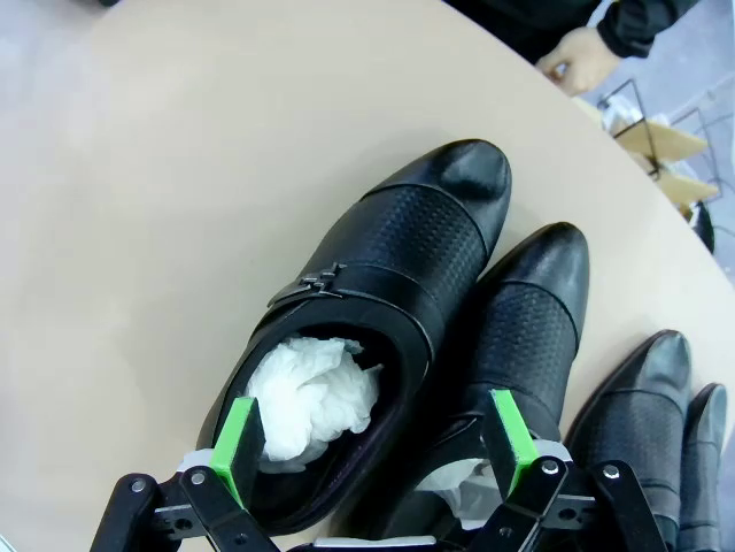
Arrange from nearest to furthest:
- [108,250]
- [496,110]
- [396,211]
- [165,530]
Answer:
[165,530] < [396,211] < [108,250] < [496,110]

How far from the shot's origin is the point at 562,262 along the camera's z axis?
252 millimetres

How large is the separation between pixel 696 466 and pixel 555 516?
28.6 cm

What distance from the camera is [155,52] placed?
0.265 metres

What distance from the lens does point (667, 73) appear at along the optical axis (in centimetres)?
127.9

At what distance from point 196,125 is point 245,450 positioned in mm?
236

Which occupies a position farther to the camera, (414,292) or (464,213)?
(464,213)

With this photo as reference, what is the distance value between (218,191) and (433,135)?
0.157 m

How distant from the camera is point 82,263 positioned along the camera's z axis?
236 millimetres

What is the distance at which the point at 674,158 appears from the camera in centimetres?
113.8

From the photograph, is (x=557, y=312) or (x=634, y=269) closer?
(x=557, y=312)

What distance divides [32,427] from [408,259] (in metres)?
0.279

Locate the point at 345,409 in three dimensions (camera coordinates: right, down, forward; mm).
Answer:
(-10, 57, 184)

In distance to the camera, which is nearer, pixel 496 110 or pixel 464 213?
pixel 464 213

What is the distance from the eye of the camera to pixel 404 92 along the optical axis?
29.2cm

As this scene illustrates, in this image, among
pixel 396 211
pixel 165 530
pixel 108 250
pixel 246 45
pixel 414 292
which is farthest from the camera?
pixel 246 45

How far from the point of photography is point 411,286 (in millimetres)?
194

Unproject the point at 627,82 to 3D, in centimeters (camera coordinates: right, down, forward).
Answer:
(100.0, -77.7, 125.1)

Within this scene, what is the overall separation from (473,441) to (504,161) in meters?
0.183

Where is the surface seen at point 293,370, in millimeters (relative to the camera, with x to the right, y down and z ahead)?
(-31, 36, 171)

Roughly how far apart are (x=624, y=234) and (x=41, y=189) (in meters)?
0.467

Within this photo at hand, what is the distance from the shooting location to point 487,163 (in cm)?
25.3

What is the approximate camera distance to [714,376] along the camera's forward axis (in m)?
0.311
